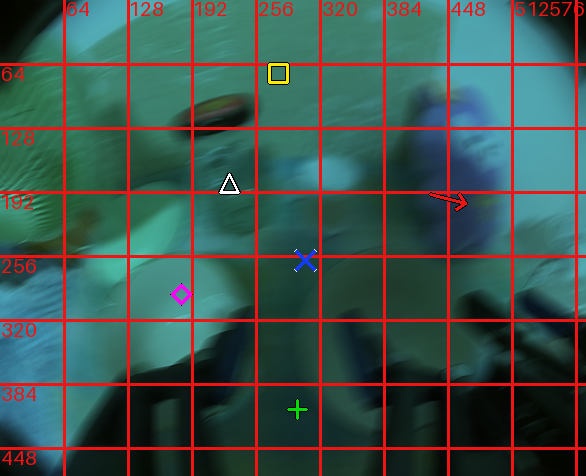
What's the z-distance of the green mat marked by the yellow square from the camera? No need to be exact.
0.21 meters
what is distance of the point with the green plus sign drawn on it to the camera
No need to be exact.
0.15 meters
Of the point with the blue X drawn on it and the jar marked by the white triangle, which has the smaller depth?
The jar marked by the white triangle
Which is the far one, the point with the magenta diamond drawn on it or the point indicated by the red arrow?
The point indicated by the red arrow
